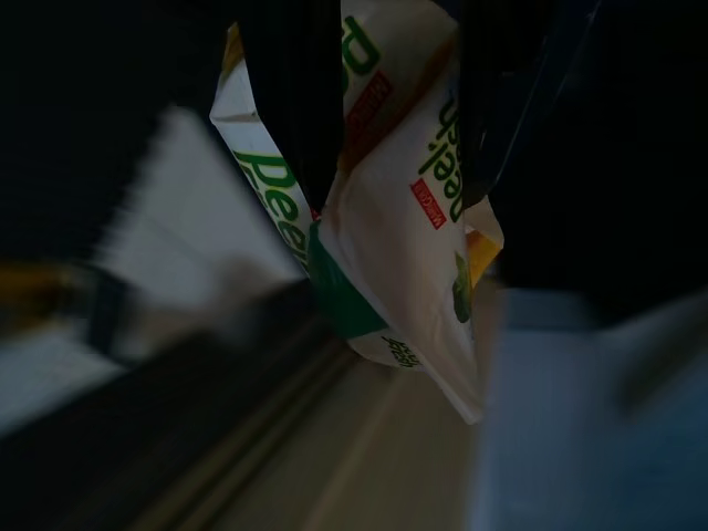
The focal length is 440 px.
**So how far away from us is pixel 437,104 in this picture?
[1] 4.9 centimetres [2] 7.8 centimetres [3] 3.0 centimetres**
2

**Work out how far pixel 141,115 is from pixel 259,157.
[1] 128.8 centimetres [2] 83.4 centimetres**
2

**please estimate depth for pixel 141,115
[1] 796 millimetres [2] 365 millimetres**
1

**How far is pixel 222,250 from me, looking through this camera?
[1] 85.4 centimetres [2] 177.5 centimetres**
1

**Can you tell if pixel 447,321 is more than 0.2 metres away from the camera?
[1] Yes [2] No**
2

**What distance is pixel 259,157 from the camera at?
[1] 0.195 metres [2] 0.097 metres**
2

